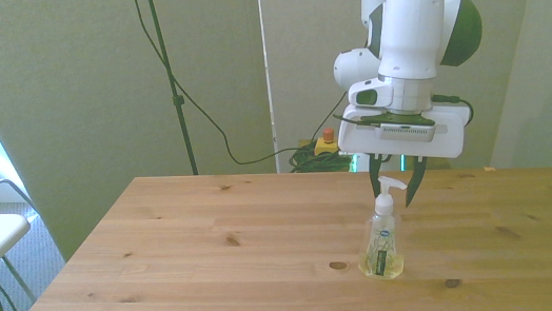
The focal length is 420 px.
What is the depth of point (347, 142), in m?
0.666
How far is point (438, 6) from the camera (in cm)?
55.7
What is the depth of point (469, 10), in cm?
64.0
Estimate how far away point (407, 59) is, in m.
0.581
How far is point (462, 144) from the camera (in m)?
0.648
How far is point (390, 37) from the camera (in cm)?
57.9
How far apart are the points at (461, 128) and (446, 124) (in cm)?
2.4
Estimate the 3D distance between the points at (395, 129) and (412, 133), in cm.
2.7
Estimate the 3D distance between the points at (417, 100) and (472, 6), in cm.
18.6
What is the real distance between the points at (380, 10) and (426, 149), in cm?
22.2
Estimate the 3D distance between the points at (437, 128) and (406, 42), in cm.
14.3
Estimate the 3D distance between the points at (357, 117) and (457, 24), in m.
0.207
